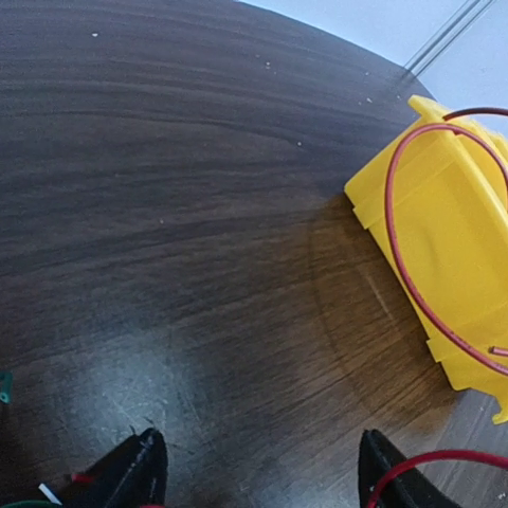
The lateral move that lines the hand up with the yellow bin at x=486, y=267 is 11 cm right.
For the fingers to point right at the yellow bin, the wrist-cam view says move up.
The depth of the yellow bin is 15 cm.
